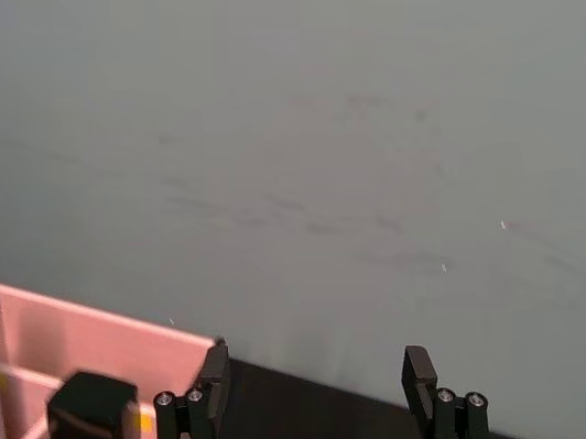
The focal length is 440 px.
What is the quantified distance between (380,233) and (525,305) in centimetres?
14.6

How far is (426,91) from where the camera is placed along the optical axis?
1.120 ft

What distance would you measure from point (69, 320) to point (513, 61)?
0.369 meters

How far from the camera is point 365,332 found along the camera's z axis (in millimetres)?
434

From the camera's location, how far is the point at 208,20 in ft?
1.181

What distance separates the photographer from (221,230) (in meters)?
0.429

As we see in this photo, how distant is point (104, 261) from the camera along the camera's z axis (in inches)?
18.81

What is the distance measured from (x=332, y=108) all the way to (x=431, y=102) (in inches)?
3.13

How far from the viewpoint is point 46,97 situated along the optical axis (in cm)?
42.1

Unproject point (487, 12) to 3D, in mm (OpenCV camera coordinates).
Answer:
(142, -151, 313)

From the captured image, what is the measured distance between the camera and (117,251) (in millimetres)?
468

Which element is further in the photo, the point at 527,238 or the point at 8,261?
the point at 8,261

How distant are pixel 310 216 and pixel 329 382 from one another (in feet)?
0.630

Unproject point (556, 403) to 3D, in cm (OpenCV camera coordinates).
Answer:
(25.7, 17.9, 41.4)

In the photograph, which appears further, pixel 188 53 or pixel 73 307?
pixel 188 53

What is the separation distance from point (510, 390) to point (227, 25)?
428mm

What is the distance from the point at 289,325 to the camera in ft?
1.481

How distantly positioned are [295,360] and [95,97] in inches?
13.10

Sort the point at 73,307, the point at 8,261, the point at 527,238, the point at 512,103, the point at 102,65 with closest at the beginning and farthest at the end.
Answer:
1. the point at 73,307
2. the point at 512,103
3. the point at 527,238
4. the point at 102,65
5. the point at 8,261

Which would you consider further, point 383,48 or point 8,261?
point 8,261

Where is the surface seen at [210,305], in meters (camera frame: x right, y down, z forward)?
(-0.088, 0.092, 0.465)

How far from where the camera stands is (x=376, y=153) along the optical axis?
14.48 inches

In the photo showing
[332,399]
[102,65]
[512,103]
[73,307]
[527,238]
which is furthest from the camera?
[332,399]
